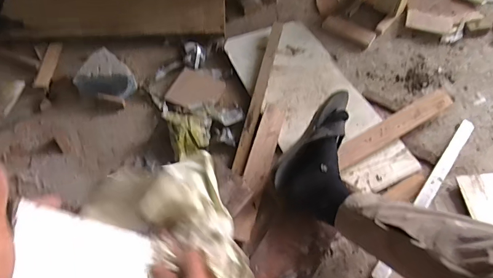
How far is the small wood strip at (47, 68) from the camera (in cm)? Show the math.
Edge pixels: (56, 42), (40, 87)
True size: about 13.4 cm
Apparent size = sqrt((56 - 40)^2 + (87 - 42)^2) = 48 px
Focal length: about 360 px
Distance from the camera = focal length * true size / apparent size = 360 * 13.4 / 48 = 100.5 cm
